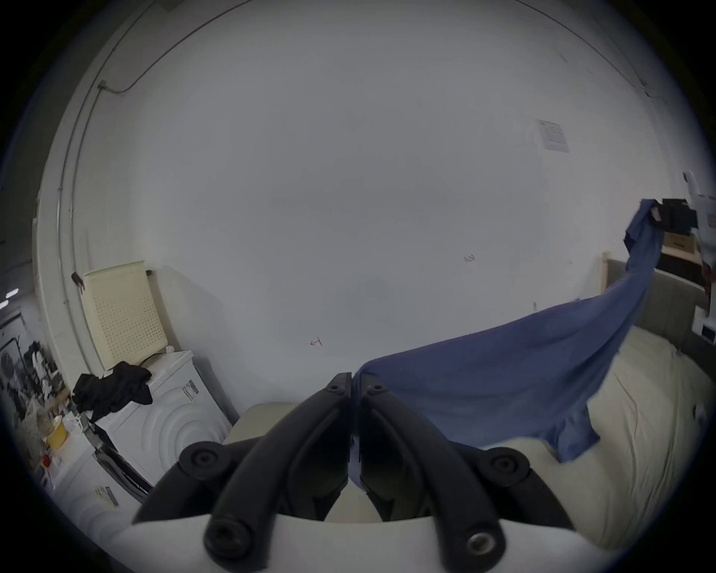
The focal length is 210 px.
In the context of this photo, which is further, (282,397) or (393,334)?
(282,397)

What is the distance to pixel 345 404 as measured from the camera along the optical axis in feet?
0.274

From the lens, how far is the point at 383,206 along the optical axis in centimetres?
67.9

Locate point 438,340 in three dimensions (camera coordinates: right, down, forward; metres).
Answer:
(0.315, 0.211, 0.777)

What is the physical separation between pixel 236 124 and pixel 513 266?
1.284m

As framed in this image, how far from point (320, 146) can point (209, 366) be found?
1.149 m

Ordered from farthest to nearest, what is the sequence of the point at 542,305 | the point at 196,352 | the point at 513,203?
the point at 196,352
the point at 542,305
the point at 513,203

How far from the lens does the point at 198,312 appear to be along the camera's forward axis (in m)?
0.810

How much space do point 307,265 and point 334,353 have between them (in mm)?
361

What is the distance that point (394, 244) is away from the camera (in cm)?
70.7

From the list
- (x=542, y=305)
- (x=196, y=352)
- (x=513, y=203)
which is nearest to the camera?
(x=513, y=203)

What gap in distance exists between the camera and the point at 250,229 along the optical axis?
71.5 centimetres

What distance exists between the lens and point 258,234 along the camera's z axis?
719mm

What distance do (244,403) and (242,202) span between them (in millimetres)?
991

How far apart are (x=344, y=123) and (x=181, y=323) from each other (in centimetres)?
118.4

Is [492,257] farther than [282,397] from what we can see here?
No

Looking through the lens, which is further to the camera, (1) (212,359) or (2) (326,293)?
(1) (212,359)

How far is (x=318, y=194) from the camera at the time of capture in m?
0.679

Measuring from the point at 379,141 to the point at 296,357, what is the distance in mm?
894

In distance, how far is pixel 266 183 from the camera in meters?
0.673

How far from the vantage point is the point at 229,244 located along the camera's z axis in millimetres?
732

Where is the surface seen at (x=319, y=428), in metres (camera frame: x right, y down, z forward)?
(-0.014, 0.051, 0.065)

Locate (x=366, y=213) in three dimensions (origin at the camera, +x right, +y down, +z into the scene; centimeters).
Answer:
(2.5, -24.8, 68.8)
